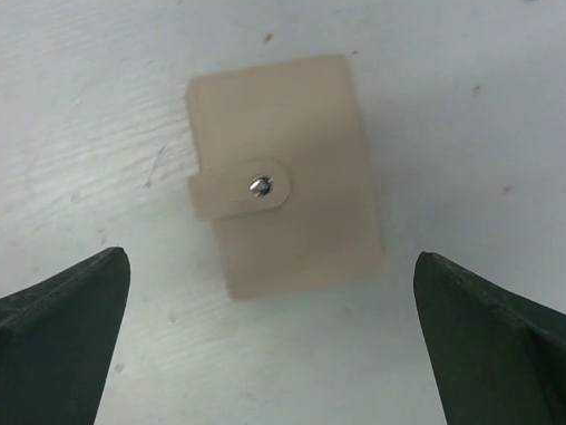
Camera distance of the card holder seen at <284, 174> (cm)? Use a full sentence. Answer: Looking through the camera, the card holder seen at <284, 174> is about 24.0 centimeters away.
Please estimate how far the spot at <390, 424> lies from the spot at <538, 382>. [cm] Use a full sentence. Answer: The spot at <390, 424> and the spot at <538, 382> sit about 20.0 centimeters from each other.
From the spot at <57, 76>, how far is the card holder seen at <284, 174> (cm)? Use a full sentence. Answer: The estimated distance from the card holder seen at <284, 174> to the spot at <57, 76> is 11.8 centimeters.
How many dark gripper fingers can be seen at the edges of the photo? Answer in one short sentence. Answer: There are two dark gripper fingers.
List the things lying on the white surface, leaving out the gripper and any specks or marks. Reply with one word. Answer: Wallet
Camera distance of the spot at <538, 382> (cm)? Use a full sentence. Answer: Along the camera's viewing axis, the spot at <538, 382> is 8.0 centimeters out.
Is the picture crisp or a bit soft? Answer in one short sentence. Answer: The picture is a bit soft and blurry.
